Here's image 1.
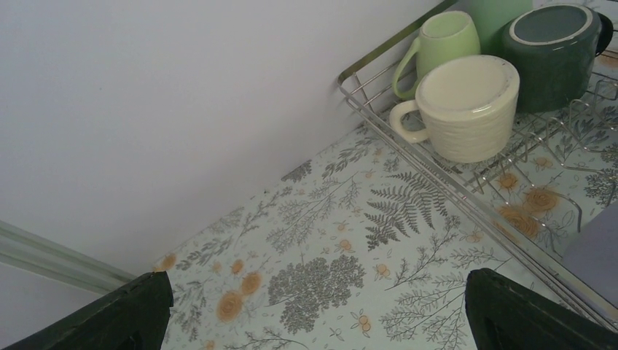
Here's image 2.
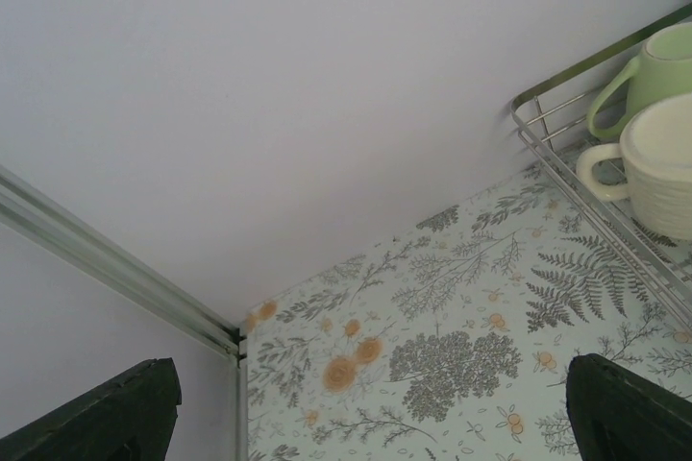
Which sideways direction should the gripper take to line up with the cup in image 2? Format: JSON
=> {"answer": "right"}
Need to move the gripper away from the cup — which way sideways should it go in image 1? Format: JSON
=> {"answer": "left"}
